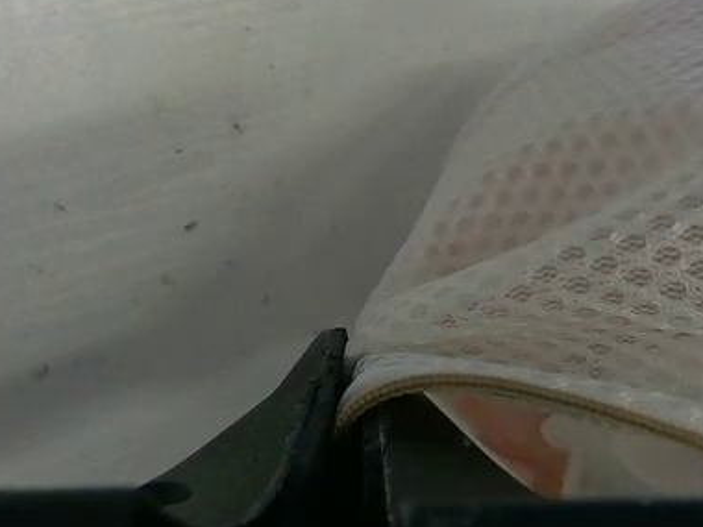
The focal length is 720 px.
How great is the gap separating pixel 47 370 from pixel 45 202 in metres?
0.042

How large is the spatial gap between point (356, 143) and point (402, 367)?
12.1 cm

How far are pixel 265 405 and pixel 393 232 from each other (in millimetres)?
135

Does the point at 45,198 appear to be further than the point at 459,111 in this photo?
No

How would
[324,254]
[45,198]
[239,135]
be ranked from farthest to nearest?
[324,254]
[239,135]
[45,198]

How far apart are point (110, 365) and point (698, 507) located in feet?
0.581

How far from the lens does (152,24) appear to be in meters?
0.181

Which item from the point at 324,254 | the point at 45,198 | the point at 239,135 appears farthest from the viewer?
the point at 324,254

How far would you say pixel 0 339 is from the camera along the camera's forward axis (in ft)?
0.581

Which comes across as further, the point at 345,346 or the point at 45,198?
the point at 45,198

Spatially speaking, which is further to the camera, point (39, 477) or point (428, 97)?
point (428, 97)

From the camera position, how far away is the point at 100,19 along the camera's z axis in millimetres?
175

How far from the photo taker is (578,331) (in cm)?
11.0

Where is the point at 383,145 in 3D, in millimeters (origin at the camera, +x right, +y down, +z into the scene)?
(10, -37, 224)

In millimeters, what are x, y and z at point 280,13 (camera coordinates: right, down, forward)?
(-20, -70, 199)

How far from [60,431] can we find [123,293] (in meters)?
0.037

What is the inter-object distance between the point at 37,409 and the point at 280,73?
0.351 feet

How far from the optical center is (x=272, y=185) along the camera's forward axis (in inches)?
8.16

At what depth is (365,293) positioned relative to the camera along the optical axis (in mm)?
230

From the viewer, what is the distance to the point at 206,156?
7.68 inches

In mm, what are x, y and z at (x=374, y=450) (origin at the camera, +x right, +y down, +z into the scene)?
(3, 22, 86)

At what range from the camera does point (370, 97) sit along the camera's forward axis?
0.219 m

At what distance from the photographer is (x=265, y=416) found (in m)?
0.099
